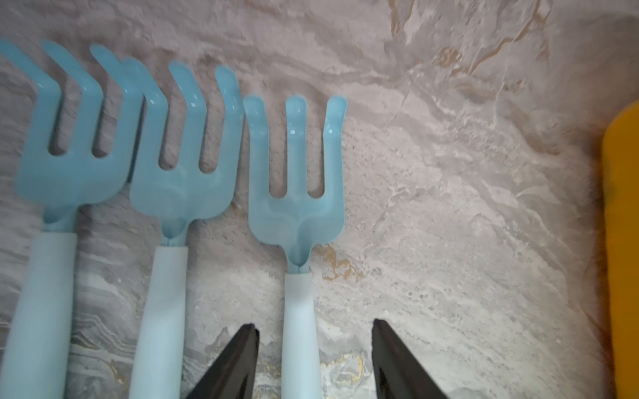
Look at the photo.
### Is it pixel (540, 32) or pixel (72, 136) that's farther from the camera?
pixel (540, 32)

### what is distance of pixel (253, 280) to the camera
~14.9 cm

### Where along the depth axis is pixel (363, 273), counting from the camera?
~15.6 cm

### From the viewpoint of this shot, is pixel (541, 55) under 30 cm away? Write 1 for yes and 0 for no.
1

### Tell me the distance between pixel (541, 55) and pixel (363, 273).
~22.9 cm

### Give me the range from the camera to pixel (288, 19).
~17.2 cm

### Pixel (509, 267) is how far from the camera?
~16.5 cm

